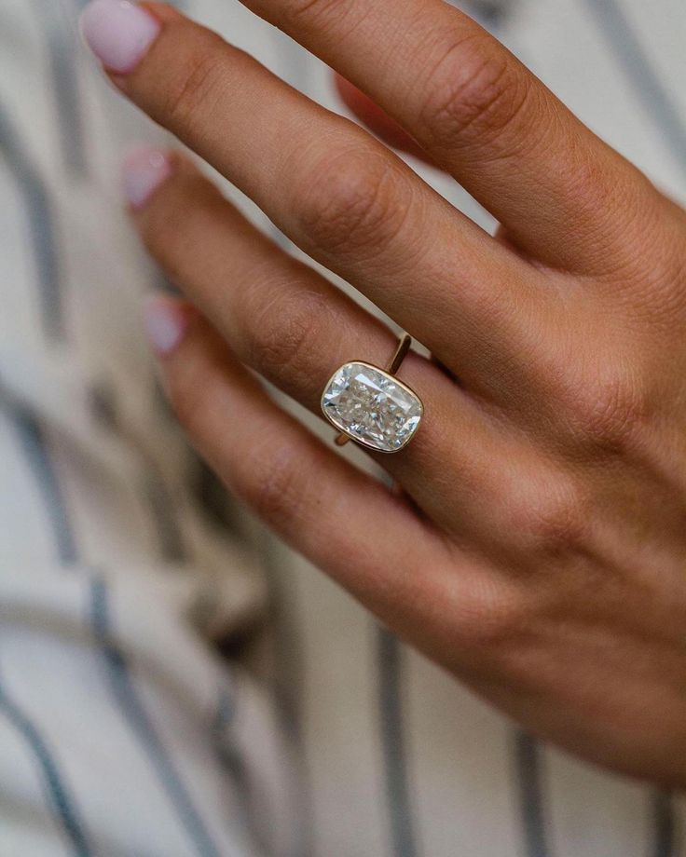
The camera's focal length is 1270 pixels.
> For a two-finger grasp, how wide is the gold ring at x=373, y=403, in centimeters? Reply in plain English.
To grasp the gold ring at x=373, y=403, the gripper must open about 1.9 centimeters.
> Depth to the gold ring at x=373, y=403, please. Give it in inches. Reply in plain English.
The gold ring at x=373, y=403 sits 7.3 inches from the camera.
